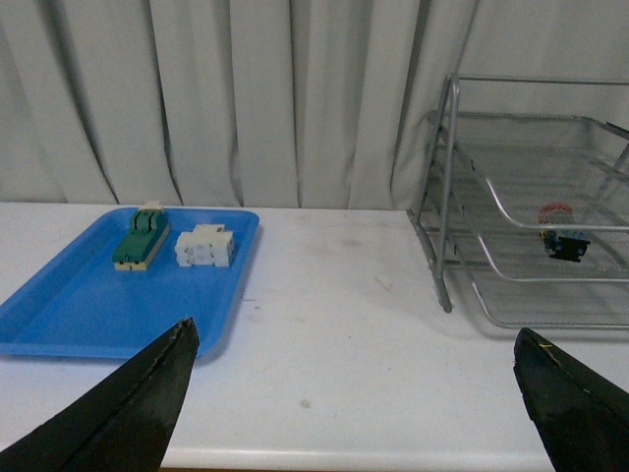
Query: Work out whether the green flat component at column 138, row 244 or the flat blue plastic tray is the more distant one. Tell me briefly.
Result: The green flat component is more distant.
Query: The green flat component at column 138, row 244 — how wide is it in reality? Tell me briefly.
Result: I'd estimate 5.4 cm.
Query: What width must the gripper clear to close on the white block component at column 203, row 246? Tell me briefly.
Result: 8.3 cm wide.
